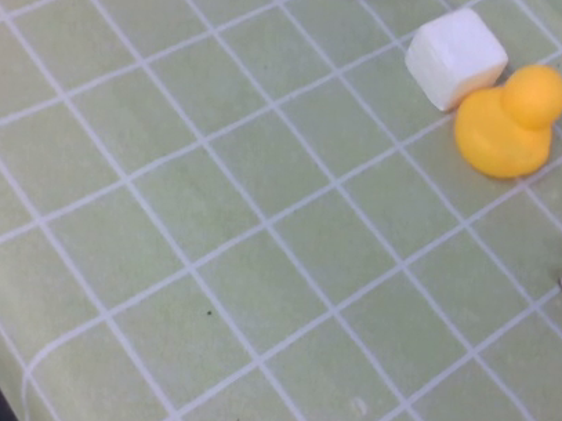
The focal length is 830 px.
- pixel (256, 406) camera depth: 33.2 centimeters
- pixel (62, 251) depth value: 34.5 centimeters
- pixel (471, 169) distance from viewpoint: 41.2 centimeters
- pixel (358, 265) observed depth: 37.2 centimeters
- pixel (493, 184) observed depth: 41.0 centimeters
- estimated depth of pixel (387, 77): 42.7 centimeters
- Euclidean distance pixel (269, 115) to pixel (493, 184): 11.5 centimeters
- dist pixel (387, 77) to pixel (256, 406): 18.6 centimeters
